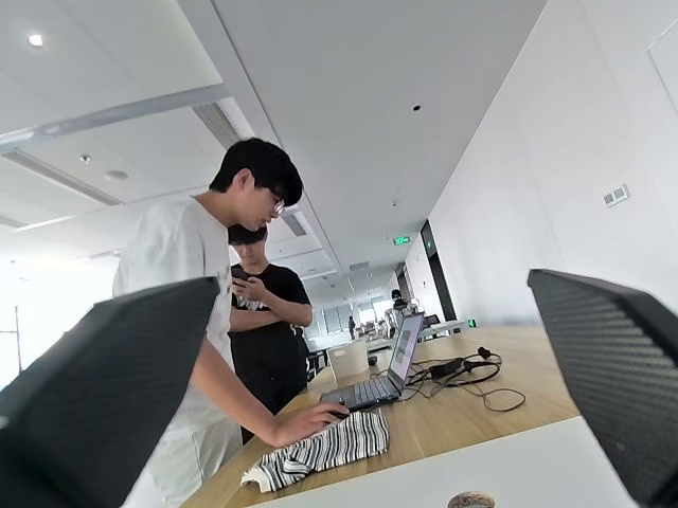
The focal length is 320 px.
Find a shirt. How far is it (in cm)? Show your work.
Position in the image: (358, 436)
Edge pixels: (241, 477), (386, 426)
Apparent size = sqrt((386 - 241)**2 + (477 - 426)**2) = 154 px
Real size ~ 26.9 cm
Depth = focal length * real size / apparent size = 320 * 26.9 / 154 = 55.9 cm
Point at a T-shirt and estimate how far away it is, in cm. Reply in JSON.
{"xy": [180, 242], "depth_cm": 70.1}
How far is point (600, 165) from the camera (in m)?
1.584
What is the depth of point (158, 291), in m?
0.066
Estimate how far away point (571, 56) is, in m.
1.622
